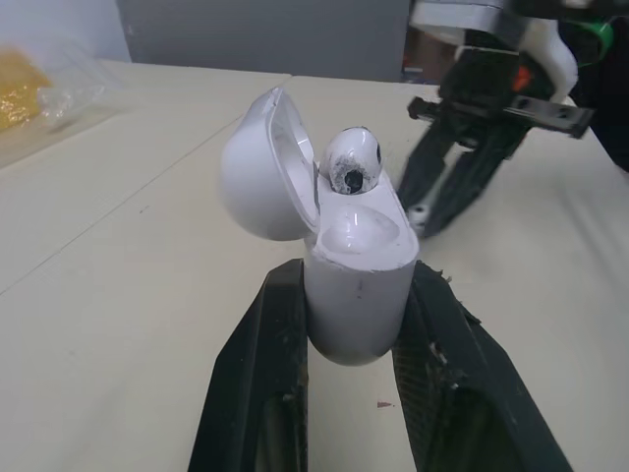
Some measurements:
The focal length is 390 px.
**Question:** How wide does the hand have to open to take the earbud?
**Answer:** approx. 1.2 cm

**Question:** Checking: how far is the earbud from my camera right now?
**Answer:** approx. 7.7 cm

